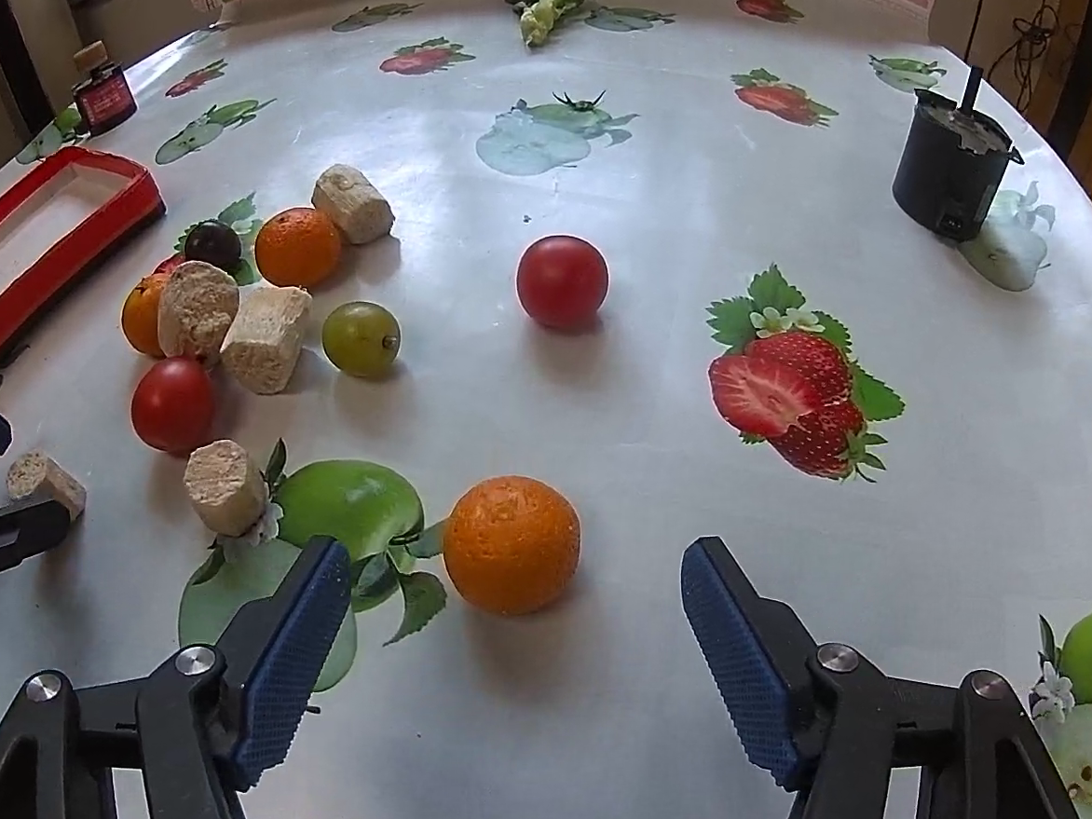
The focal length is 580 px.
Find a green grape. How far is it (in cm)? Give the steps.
Location: (362, 338)
Endpoints: (348, 374), (372, 303)
Apparent size = sqrt((372 - 348)^2 + (374 - 303)^2) = 75 px
True size: about 2.5 cm
Depth = focal length * true size / apparent size = 580 * 2.5 / 75 = 19.3 cm
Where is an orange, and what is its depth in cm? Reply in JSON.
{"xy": [512, 532], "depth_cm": 12.9}
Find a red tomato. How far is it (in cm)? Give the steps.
Location: (559, 275)
Endpoints: (562, 236), (562, 328)
Apparent size = 328 - 236 = 92 px
True size: about 3.2 cm
Depth = focal length * true size / apparent size = 580 * 3.2 / 92 = 20.2 cm
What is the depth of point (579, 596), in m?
0.147
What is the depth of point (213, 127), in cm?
35.9
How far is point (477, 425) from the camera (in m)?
0.182
